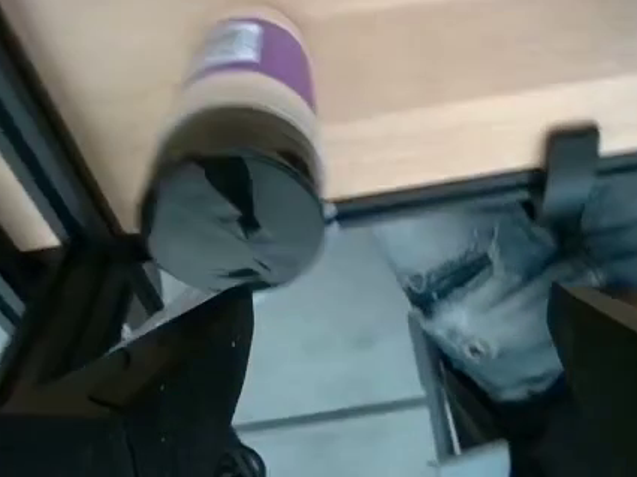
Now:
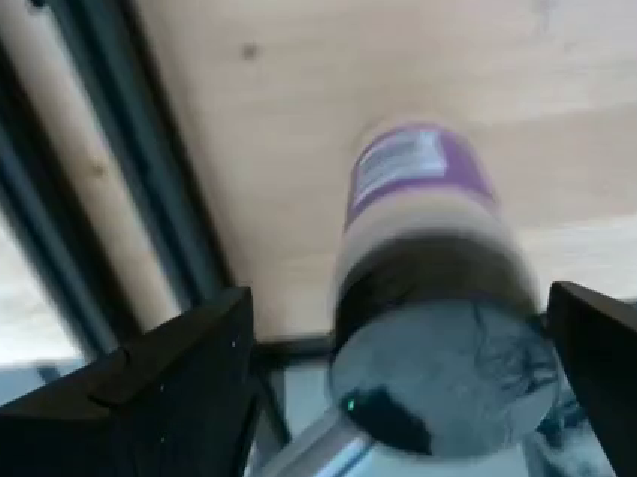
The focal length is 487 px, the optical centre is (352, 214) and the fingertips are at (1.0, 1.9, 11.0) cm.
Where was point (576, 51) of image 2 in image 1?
out of view
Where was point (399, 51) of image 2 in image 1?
out of view
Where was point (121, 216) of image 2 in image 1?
out of view
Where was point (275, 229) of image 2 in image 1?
[122, 124]
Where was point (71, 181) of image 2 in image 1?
out of view
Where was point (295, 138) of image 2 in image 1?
[131, 32]
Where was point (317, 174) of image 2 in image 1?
[157, 71]
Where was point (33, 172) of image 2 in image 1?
out of view
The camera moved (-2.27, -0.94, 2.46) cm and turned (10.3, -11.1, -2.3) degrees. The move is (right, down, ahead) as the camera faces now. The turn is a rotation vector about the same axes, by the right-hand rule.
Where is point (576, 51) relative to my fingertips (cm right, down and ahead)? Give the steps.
In image 1: out of view, so can't triangulate
Estimated depth ≈ 16.8 cm
Right of the camera = (x - centre x) × depth / focal length = (576 - 352) × 16.8 / 487 = 7.7 cm
Down from the camera = (y - centre y) × depth / focal length = (51 - 214) × 16.8 / 487 = -5.6 cm
From the fingertips = (right, down, depth) - fingertips = (7.7, -5.6, 16.8) - (1.0, 1.9, 11.0) = (6.7, -7.5, 5.8) cm
Between the fingers? no
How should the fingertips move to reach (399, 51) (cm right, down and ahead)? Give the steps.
In image 1: out of view, so can't triangulate
Estimated depth ≈ 17.2 cm
Right of the camera = (x - centre x) × depth / focal length = (399 - 352) × 17.2 / 487 = 1.7 cm
Down from the camera = (y - centre y) × depth / focal length = (51 - 214) × 17.2 / 487 = -5.8 cm
From the fingertips = (right, down, depth) - fingertips = (1.7, -5.8, 17.2) - (1.0, 1.9, 11.0) = (0.7, -7.7, 6.2) cm
Between the fingers? no
